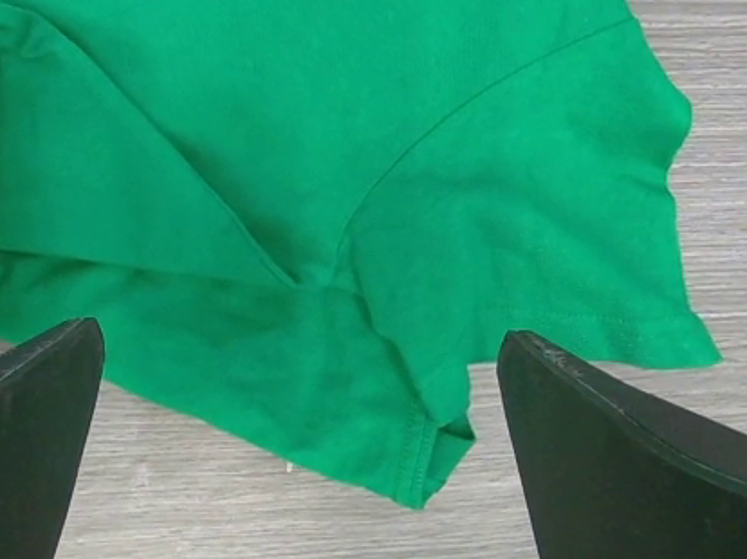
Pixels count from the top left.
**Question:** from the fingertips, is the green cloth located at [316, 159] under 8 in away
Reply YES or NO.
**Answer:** YES

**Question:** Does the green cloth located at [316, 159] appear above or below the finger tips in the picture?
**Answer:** above

